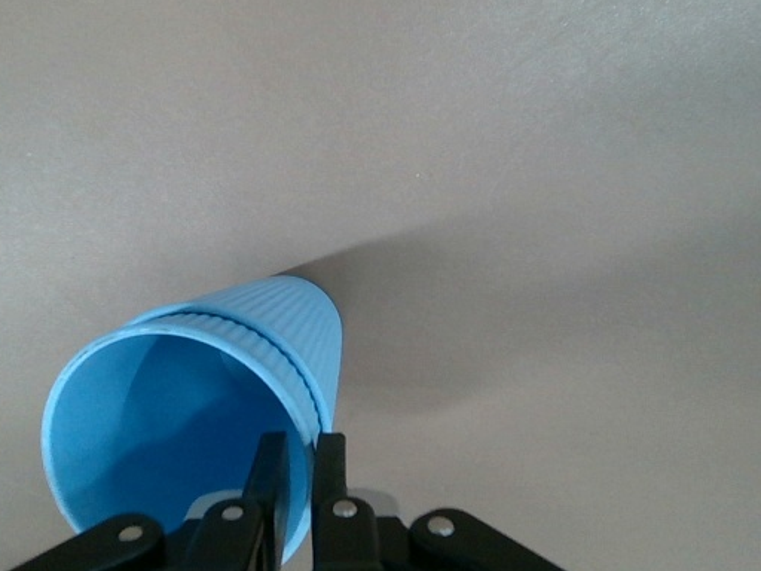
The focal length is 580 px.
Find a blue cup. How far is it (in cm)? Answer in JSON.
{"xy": [193, 402], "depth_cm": 22.5}
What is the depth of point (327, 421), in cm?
16.3
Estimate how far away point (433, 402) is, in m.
0.277
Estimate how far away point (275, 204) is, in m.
0.268
